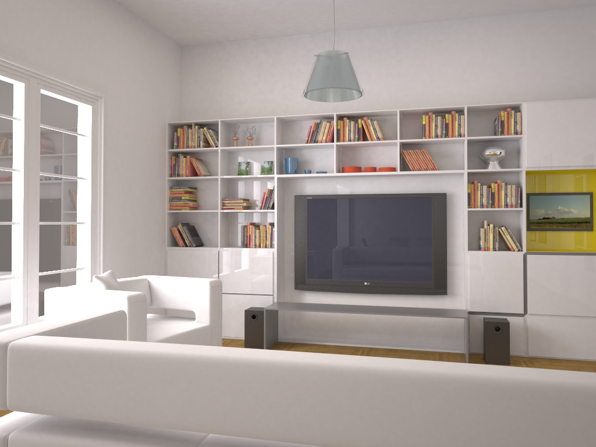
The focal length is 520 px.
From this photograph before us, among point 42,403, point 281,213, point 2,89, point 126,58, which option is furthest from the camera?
point 281,213

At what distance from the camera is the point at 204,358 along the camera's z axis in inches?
68.4

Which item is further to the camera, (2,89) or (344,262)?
(344,262)

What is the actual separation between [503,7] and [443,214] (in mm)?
2196

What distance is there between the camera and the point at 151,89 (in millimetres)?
5726

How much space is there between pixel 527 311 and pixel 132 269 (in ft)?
13.0

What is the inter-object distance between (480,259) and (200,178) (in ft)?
10.4

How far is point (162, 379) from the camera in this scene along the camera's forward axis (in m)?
1.77

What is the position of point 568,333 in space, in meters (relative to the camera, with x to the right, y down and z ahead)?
(2.57, 1.15, 4.89)

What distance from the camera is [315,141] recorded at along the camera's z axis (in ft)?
18.6

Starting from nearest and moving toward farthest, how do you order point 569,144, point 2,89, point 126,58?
point 2,89
point 569,144
point 126,58

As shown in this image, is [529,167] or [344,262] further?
[344,262]

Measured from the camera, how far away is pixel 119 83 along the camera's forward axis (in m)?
5.16

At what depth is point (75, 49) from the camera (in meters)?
4.53

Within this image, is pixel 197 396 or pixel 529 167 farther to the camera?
pixel 529 167

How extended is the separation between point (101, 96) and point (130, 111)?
0.51m

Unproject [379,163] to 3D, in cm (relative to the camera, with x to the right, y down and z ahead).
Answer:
(89, -54, 569)

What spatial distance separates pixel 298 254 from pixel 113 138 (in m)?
2.31

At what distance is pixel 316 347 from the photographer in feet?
17.7

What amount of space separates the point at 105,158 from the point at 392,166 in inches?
117

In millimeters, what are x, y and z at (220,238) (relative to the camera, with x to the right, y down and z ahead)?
(-883, 292, 5865)

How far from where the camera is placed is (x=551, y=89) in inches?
210

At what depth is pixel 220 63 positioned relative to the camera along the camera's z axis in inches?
248
